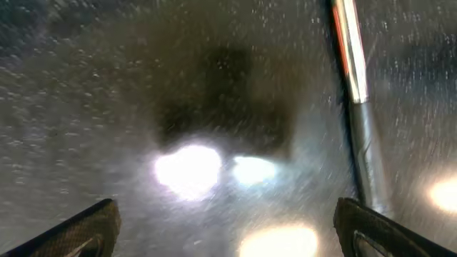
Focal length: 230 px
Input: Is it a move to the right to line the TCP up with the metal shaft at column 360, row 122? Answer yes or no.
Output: Yes.
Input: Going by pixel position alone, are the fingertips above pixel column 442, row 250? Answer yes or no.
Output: Yes.
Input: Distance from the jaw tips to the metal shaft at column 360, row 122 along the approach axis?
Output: 5.7 cm.
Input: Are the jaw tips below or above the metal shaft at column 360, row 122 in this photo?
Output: Below.
